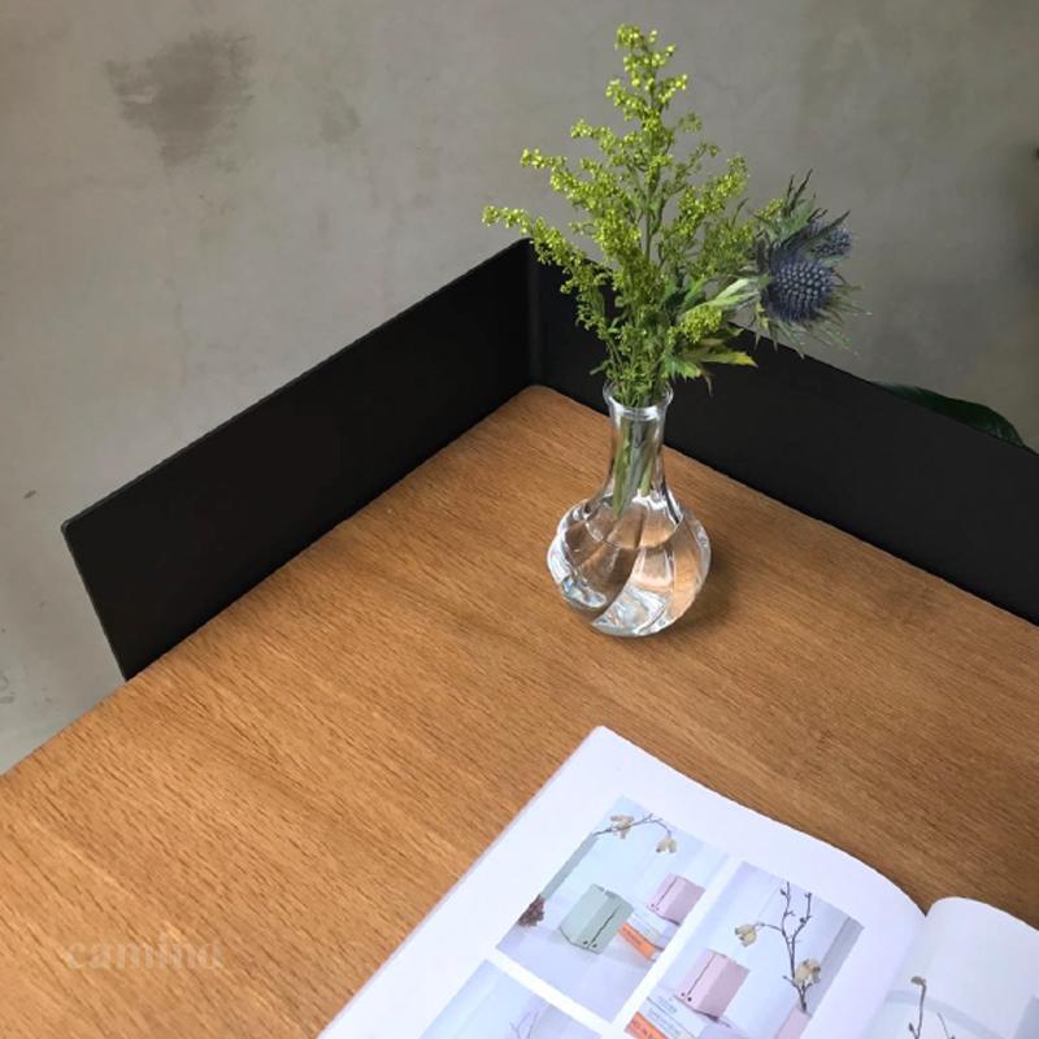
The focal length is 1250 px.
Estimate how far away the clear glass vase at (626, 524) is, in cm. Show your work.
Edge pixels: (670, 397), (590, 622)
Actual size ≈ 16.6 cm
Size in pixels = √((670 - 590)² + (622 - 397)²) = 239 px
Depth = focal length × actual size / size in pixels = 1250 × 16.6 / 239 = 86.8 cm
